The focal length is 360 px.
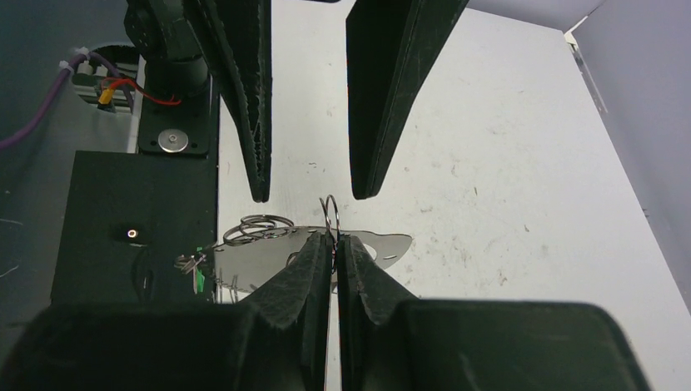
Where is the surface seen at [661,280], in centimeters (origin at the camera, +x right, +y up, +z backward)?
(50.6, -13.7, -57.7)

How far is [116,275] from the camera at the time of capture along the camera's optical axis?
31.8 cm

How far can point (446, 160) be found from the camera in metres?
0.517

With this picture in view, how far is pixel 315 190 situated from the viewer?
427mm

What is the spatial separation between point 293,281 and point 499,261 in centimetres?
44.8

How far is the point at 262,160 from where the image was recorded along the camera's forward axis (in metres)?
0.110

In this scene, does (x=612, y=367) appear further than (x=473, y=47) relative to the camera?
No

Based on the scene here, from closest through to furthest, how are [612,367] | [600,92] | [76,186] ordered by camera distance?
[612,367] < [76,186] < [600,92]

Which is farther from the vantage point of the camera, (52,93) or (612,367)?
(52,93)

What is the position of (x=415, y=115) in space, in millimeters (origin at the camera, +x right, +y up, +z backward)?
(103, 118, -533)

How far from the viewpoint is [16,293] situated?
291 mm

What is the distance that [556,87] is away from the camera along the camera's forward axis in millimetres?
695

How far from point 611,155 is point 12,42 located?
89.7 centimetres

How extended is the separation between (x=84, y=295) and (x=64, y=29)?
302 mm

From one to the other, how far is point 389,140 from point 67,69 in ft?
1.371

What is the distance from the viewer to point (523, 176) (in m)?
0.561

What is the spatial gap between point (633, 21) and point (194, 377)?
3.103 feet

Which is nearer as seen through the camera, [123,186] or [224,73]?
[224,73]

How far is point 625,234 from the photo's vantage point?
1.943ft

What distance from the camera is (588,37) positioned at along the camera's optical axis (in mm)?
780

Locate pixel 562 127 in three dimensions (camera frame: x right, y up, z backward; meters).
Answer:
(0.390, 0.122, -0.650)

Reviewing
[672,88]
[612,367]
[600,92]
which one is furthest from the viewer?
[600,92]

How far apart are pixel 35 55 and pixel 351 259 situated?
45.6 cm
